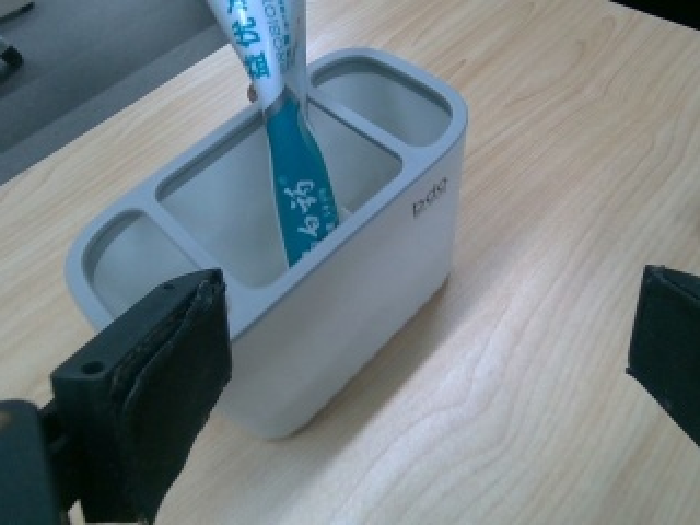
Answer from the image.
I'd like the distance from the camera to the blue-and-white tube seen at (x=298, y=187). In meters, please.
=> approximately 0.178 metres
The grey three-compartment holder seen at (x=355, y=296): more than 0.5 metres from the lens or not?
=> no
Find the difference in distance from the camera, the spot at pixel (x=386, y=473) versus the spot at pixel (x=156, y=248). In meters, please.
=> approximately 0.038 metres
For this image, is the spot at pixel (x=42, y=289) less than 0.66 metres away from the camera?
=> yes
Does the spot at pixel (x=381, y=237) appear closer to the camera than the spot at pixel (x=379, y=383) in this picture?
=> yes
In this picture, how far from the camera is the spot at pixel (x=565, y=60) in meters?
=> approximately 0.353 metres
